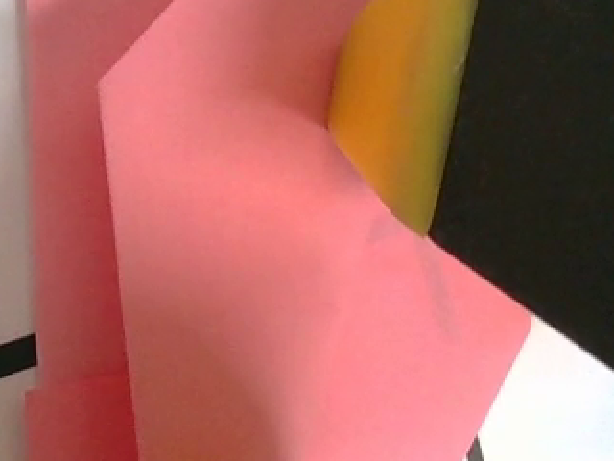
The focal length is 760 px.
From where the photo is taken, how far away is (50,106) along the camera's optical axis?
10.0 cm

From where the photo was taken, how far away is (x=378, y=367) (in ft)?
0.414

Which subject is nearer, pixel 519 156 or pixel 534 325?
pixel 519 156

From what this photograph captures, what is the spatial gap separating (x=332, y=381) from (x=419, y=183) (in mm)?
51

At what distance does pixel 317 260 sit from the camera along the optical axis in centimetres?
12.1

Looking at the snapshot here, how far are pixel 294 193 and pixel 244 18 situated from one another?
27 millimetres

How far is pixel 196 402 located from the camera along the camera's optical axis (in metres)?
0.107

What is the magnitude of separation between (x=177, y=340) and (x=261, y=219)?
0.022m

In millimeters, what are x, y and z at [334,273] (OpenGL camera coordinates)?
(5, -7, -122)

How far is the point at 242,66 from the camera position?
4.53 inches

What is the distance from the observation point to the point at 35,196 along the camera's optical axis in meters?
0.098

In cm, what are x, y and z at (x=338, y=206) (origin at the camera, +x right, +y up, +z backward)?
(0.5, 0.4, -12.3)

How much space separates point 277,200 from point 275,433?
3.5 cm

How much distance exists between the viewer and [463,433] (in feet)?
0.446

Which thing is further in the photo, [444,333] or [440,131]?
[444,333]

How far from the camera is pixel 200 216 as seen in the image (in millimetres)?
110

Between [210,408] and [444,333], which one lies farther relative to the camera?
[444,333]

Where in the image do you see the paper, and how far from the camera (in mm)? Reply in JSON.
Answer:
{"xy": [256, 292], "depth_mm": 114}
